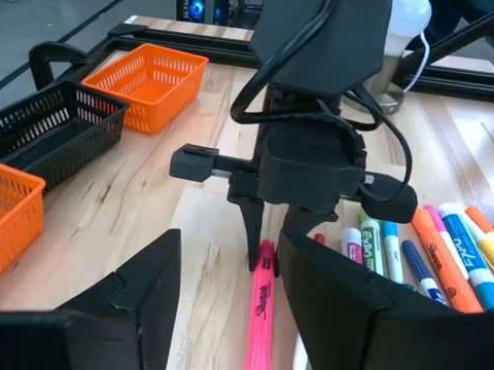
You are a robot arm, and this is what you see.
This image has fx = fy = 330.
**Laying a cloth over one half of the frame, right or left, which half leaves the blue marker at pixel (492, 298) uncovered?**
left

**If the picture were mirrored top-to-bottom, would the light green marker at pixel (371, 234) then sit nearer the top edge than the blue marker at pixel (492, 298)?**
no

**Sorting by position in the frame with the lowest in the image listed first, which of the blue marker at pixel (492, 298) or the light green marker at pixel (371, 234) comes first?**
the blue marker

**To find the blue marker at pixel (492, 298) in a copy of this photo flipped top-to-bottom, should you look on the right or left?**
right

